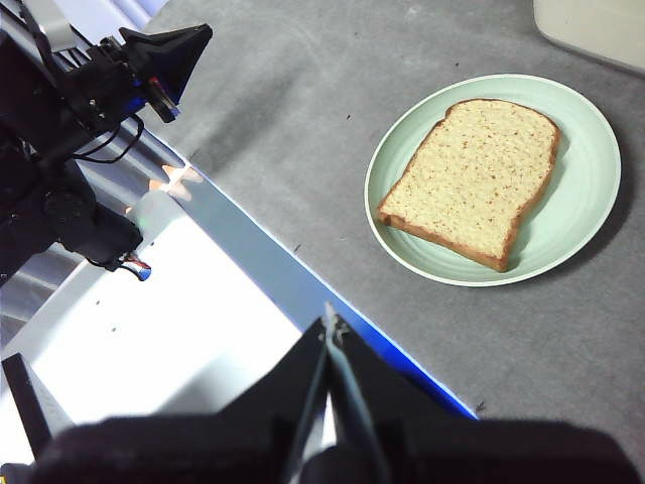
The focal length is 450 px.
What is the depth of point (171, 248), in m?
0.510
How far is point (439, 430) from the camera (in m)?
0.056
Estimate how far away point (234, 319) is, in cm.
44.0
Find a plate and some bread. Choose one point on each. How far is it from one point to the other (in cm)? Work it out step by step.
Plate: pixel (562, 222), depth ~ 34.8 cm
Bread: pixel (478, 173), depth ~ 37.7 cm
Difference in the image plane ~ 6.9 cm
Depth difference = 37.7 - 34.8 = 2.9 cm
Distance = sqrt(difference in the image plane**2 + depth difference**2) = sqrt(6.9**2 + 2.9**2) = 7.5 cm
